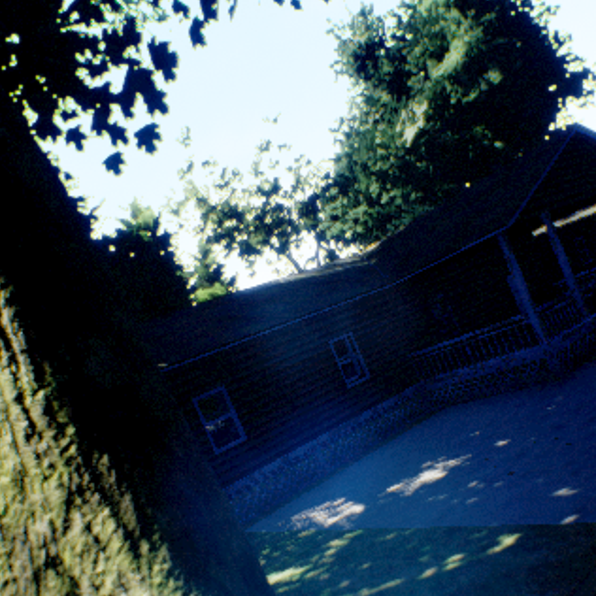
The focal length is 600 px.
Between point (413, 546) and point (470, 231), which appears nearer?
point (413, 546)

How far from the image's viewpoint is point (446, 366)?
1923 cm

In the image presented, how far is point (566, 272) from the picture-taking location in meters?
18.1

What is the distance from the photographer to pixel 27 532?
538 cm

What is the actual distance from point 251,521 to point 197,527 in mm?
10339

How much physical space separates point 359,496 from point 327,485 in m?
2.61

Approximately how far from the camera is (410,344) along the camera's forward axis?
67.6 ft

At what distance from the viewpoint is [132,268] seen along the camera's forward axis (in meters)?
62.0

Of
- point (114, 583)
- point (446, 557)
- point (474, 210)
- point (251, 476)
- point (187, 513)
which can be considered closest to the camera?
point (114, 583)

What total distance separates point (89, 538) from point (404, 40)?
54386mm

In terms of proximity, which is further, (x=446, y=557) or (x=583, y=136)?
(x=583, y=136)

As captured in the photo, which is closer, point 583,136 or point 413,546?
point 413,546

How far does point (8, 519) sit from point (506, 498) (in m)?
7.16

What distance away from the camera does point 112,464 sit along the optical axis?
536cm

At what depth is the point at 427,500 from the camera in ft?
35.1

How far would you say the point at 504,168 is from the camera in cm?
2136

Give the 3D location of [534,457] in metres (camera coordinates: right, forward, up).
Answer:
(4.32, 10.62, -2.95)

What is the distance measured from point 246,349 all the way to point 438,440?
5.81m

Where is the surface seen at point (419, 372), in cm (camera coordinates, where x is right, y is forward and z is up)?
(417, 2041, -266)

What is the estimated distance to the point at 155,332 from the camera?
18.4 metres

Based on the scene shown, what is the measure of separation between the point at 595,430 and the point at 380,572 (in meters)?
5.10

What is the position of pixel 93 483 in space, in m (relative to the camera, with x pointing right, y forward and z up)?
(-1.85, 5.29, -1.70)

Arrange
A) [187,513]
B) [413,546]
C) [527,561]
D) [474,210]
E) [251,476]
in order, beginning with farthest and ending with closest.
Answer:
[474,210] → [251,476] → [413,546] → [527,561] → [187,513]
